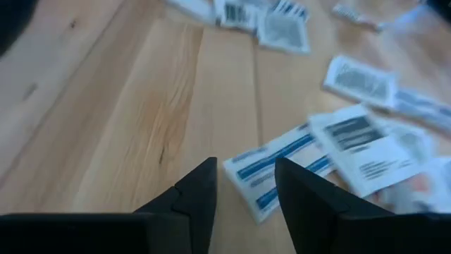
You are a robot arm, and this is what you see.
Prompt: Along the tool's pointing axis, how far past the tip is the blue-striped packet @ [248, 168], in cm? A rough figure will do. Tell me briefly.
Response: The gripper's remaining advance to be level with the blue-striped packet @ [248, 168] is 1 centimeter.

